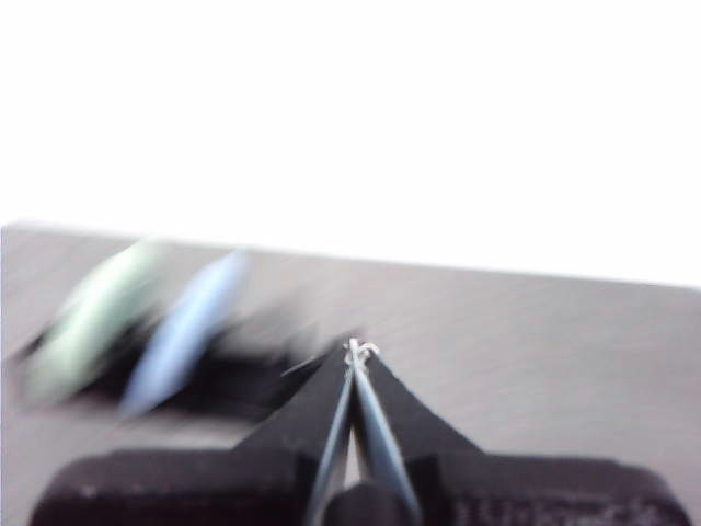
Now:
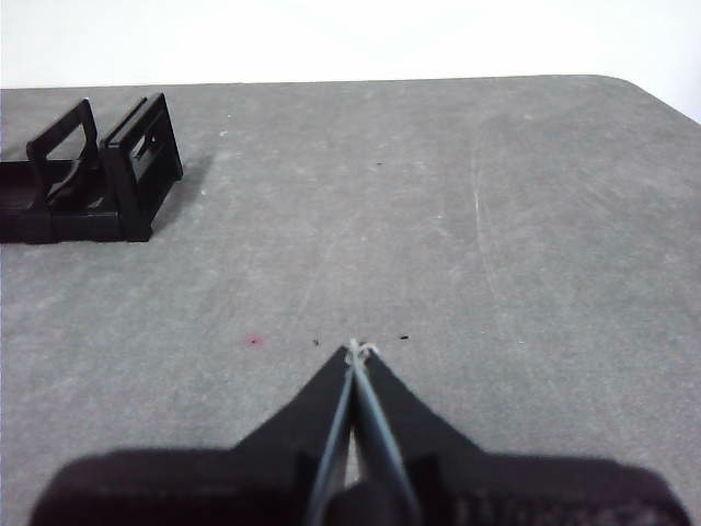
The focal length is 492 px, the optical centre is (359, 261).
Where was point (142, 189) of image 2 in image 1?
hidden
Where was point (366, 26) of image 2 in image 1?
[509, 224]
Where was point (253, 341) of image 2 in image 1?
out of view
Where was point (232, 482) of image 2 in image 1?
on the gripper
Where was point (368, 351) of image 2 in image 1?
on the gripper
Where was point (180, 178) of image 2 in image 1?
hidden
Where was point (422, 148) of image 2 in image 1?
[539, 366]
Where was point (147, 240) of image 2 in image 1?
hidden
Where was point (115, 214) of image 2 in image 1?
hidden
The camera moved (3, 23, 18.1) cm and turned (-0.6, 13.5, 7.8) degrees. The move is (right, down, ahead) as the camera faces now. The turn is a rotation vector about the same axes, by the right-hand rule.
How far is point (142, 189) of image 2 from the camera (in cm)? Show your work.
In image 1: hidden, so can't triangulate
Estimated depth ≈ 38.9 cm
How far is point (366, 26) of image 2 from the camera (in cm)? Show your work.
In image 1: (509, 224)
Lens distortion: small
Without the rotation = (509, 224) rotated by (0.6, -13.5, -7.8) degrees = (383, 209)
Shift in y = 209 − 26 = 183 px
Pixels from centre = 209 − 261 = -52 px
Depth = (focal length × move down − pixels from centre × move ahead) / shift = (492 × 23 − (-52) × 18.1) / 183 = (11316 − (-941.2)) / 183 = 12257.2 / 183 = 67.0 cm
